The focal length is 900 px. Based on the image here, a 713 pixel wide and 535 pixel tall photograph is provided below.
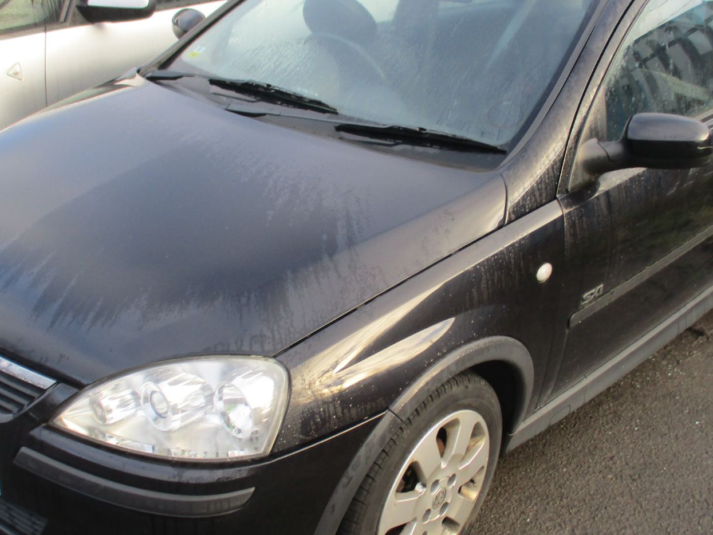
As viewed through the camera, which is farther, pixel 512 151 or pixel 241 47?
pixel 241 47

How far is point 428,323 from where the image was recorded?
2.09m

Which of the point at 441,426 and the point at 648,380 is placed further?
the point at 648,380

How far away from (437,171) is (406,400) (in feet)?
2.20

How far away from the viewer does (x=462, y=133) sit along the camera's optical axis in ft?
8.26

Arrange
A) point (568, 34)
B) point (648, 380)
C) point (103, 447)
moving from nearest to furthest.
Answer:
point (103, 447), point (568, 34), point (648, 380)

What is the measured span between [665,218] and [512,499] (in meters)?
1.01

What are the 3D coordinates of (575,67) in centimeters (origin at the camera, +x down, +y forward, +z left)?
(-57, 255, -62)

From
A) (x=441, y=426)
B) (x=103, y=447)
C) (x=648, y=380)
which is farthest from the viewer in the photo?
(x=648, y=380)

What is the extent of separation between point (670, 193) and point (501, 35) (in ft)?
2.38

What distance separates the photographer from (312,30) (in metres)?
3.03

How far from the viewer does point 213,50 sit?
10.4 feet

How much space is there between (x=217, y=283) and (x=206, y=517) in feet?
1.66

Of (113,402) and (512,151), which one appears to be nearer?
(113,402)

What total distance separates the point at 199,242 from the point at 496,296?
2.47 ft

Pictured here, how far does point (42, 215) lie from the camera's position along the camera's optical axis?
2.28m

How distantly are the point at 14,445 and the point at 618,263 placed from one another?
5.74 ft

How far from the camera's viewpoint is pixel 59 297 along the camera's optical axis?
1998 mm

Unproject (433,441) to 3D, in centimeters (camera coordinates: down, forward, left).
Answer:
(43, 221, -19)

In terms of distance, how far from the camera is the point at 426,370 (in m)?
2.08

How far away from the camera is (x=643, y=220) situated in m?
2.73

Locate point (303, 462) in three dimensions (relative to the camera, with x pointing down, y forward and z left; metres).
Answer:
(0.41, 1.90, 0.11)

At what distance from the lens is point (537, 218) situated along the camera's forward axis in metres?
2.38
